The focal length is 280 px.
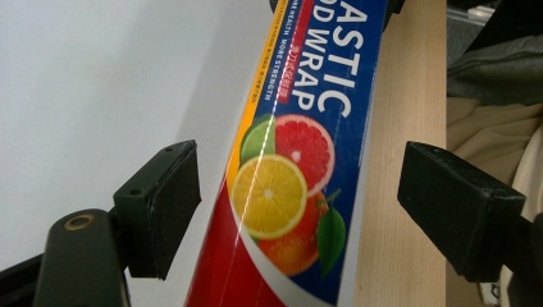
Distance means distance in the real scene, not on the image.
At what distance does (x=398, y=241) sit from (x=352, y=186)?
0.128 metres

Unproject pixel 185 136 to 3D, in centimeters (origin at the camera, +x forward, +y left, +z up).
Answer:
(19.8, 6.2, 1.3)

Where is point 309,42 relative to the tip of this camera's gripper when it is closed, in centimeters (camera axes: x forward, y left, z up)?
(0.8, -0.6, 5.0)

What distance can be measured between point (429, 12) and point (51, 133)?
345mm

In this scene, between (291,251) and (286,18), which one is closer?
(291,251)

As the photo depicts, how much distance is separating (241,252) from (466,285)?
194mm

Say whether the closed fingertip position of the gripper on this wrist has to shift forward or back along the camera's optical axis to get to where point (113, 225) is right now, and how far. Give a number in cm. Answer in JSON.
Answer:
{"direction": "back", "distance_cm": 4.4}

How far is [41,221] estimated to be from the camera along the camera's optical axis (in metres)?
0.174

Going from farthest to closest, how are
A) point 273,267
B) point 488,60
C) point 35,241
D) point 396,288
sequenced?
point 488,60 → point 396,288 → point 35,241 → point 273,267

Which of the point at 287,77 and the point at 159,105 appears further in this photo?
the point at 159,105

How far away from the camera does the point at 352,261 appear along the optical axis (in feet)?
0.603

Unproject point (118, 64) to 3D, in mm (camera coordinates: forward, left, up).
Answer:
(209, 116, 68)

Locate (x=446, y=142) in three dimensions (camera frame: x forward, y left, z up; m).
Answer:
(0.248, -0.157, 0.010)

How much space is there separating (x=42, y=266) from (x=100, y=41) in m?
0.214

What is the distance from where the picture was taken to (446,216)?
79 mm

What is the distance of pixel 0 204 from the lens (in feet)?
0.573

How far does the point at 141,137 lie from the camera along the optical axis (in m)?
0.194

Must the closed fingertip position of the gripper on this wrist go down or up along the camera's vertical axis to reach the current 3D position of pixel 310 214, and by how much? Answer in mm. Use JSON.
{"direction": "down", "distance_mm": 20}

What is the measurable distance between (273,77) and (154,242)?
0.211 feet

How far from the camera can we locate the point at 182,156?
0.087 metres

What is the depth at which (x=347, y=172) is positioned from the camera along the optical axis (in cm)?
10.7

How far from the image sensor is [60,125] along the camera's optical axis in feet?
0.628

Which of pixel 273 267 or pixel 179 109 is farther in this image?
pixel 179 109

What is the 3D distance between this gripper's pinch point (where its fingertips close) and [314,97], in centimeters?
2.6

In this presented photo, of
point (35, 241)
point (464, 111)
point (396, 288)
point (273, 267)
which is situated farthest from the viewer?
point (464, 111)

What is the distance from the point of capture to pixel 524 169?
0.217 meters

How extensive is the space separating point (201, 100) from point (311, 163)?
0.128 m
